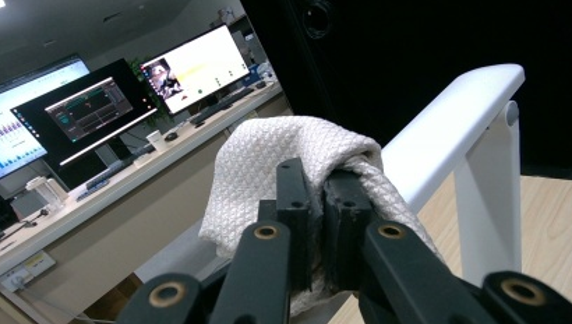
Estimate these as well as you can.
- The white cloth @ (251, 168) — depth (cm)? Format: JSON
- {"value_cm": 12.5}
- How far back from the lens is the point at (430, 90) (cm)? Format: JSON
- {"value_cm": 126.9}
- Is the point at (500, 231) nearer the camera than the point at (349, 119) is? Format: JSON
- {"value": true}
